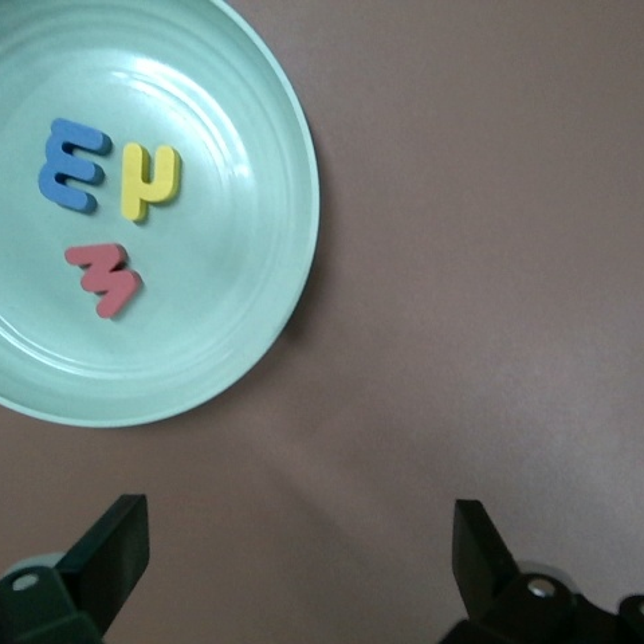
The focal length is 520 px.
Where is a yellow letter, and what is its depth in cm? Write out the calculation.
Location: (134, 183)
Edges: (124, 182), (180, 182)
Size in pixels = 180 - 124 = 56 px
Real size ≈ 2.5 cm
Depth = focal length · real size / size in pixels = 520 · 2.5 / 56 = 23.2 cm
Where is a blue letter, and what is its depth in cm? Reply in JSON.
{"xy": [71, 165], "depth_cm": 23.3}
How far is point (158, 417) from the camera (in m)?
0.233
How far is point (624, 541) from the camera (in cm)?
27.6
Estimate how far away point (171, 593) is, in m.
0.280
